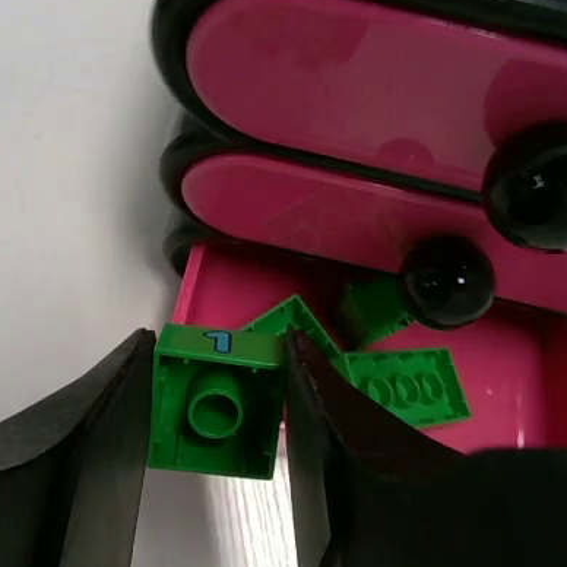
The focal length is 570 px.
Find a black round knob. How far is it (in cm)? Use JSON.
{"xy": [551, 184], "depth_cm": 12.3}
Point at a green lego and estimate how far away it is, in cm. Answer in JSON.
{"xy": [217, 411], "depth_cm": 15.0}
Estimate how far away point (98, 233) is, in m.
0.280
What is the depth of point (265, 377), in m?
0.151
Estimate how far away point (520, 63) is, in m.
0.116
